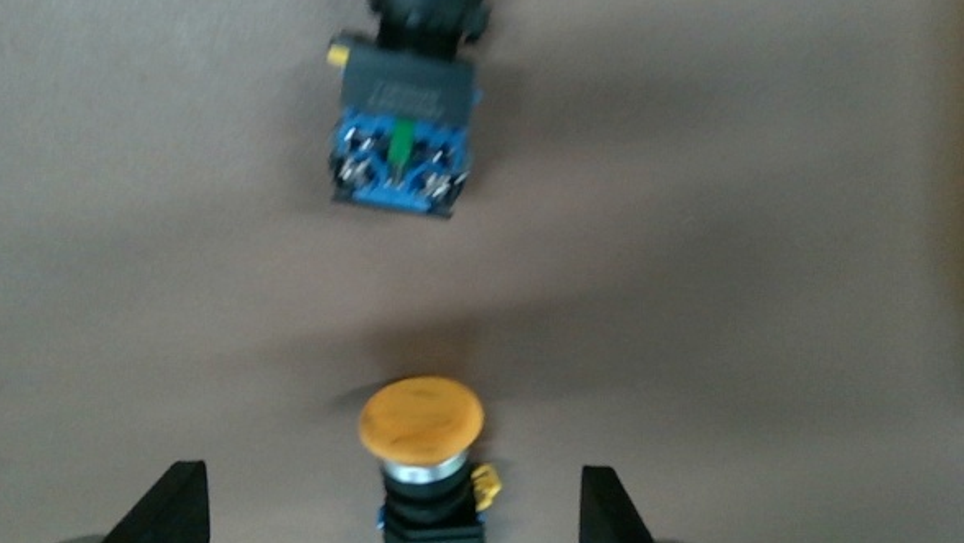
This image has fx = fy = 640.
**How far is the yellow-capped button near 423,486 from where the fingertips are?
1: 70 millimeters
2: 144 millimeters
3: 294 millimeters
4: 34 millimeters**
4

